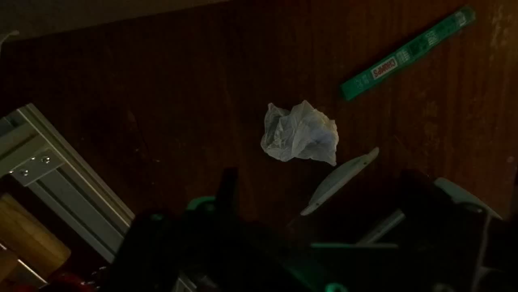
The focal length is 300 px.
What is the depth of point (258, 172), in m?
0.586
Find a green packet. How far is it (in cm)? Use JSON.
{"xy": [406, 54], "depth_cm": 51.9}
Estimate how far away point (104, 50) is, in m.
0.459
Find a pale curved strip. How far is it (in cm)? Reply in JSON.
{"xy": [340, 183], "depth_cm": 57.1}
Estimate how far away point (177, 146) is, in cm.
53.8
